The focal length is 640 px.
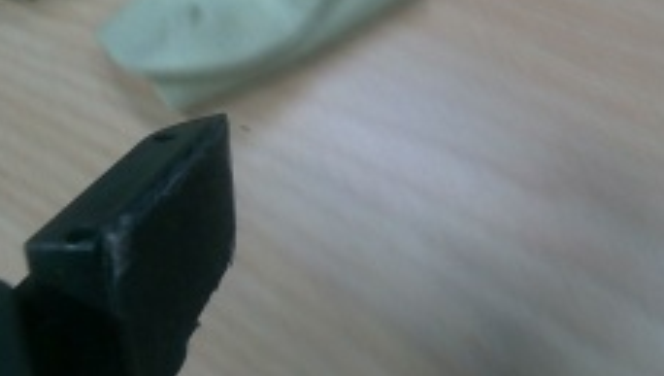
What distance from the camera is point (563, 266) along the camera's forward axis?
14.6cm

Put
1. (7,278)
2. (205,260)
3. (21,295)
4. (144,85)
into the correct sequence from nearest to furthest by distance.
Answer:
(21,295), (205,260), (7,278), (144,85)

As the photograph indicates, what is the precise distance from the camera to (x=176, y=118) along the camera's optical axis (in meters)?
0.182

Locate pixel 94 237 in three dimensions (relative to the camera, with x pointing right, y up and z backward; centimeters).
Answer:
(-2.4, -0.5, -6.8)

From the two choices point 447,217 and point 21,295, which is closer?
point 21,295

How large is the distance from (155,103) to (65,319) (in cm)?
12.3

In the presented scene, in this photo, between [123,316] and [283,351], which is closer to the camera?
[123,316]

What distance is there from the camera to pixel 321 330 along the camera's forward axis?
0.149 meters

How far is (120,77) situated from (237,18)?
0.040 meters

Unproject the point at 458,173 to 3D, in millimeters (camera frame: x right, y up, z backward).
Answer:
(33, 4, -161)

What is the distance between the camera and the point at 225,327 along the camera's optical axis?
6.04 inches

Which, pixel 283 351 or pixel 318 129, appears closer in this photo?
pixel 283 351

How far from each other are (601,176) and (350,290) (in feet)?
0.224

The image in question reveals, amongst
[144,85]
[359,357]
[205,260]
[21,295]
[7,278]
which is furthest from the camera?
[144,85]

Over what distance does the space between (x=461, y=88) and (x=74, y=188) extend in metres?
0.107

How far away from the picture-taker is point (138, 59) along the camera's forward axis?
17.8cm

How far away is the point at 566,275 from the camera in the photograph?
14.5 cm

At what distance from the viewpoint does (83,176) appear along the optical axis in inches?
7.00

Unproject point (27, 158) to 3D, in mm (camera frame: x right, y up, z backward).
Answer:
(-82, 9, -184)

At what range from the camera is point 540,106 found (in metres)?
0.165

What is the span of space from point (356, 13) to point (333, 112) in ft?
0.106

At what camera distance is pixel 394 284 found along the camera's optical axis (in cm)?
15.1

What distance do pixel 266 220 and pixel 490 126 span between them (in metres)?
0.063
